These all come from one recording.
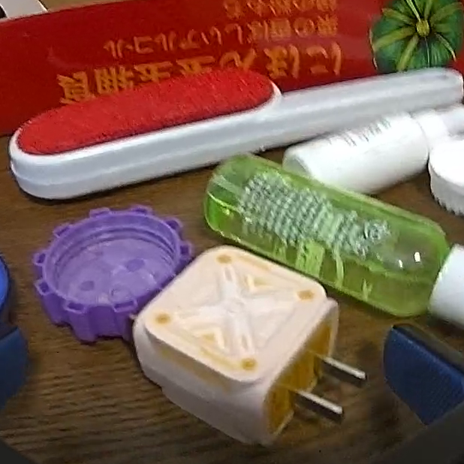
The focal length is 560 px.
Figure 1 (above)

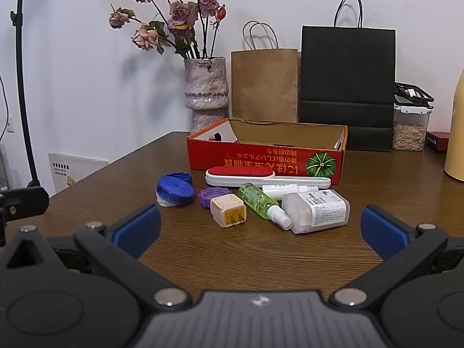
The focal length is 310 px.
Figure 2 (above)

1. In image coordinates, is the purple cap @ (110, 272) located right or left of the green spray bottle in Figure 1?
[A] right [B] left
[B]
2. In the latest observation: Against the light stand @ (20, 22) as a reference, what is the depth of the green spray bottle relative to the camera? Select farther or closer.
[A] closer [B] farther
[A]
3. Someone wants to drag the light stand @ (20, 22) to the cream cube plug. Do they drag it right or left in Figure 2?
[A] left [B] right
[B]
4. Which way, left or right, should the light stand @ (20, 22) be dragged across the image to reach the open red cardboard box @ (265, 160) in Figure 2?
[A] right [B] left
[A]
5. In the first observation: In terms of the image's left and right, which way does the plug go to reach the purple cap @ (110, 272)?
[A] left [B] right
[A]
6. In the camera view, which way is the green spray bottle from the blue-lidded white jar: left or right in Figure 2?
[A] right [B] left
[A]
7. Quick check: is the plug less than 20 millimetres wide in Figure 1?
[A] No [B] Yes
[A]
